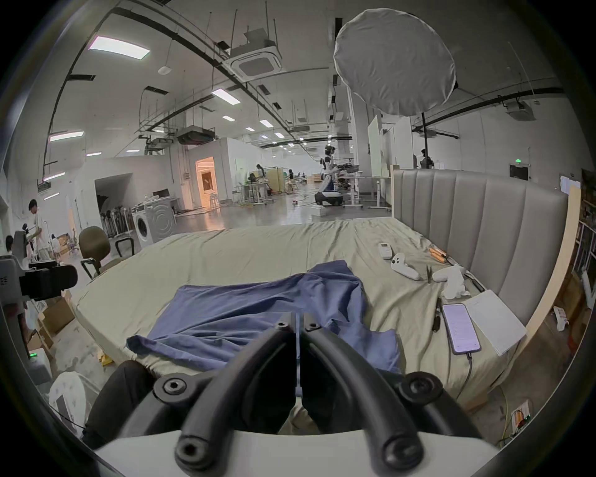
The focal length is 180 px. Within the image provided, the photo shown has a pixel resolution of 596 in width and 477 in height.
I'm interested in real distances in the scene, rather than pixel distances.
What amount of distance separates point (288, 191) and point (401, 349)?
727.4 centimetres

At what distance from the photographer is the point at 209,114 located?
5.84 m

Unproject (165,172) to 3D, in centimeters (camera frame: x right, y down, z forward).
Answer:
(-585.7, -289.9, 596.7)

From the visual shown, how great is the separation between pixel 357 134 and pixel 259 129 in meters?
4.44

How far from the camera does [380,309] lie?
1.312 feet

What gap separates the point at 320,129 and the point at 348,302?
8343 millimetres

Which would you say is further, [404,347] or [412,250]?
[412,250]

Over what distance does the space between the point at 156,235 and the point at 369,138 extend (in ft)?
17.16

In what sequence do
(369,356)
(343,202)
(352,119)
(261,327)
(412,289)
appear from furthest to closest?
(352,119), (343,202), (412,289), (261,327), (369,356)

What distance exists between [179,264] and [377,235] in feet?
3.41

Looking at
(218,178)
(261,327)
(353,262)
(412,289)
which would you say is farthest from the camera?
(218,178)

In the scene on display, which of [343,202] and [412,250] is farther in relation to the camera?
[343,202]

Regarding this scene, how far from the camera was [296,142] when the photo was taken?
6865 millimetres

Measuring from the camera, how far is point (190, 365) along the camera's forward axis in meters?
0.26

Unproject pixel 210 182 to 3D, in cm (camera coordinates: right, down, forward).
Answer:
(-397.0, -252.2, 707.2)

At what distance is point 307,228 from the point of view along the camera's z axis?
1.11 m

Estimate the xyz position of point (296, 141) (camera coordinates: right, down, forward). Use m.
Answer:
(-0.059, -4.201, 6.887)

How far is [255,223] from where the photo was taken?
369.8cm

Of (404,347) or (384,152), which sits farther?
(384,152)

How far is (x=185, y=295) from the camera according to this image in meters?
0.51

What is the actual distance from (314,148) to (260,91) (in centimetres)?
357.3

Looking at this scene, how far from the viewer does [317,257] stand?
72.3 cm

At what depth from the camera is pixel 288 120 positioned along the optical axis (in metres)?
7.17
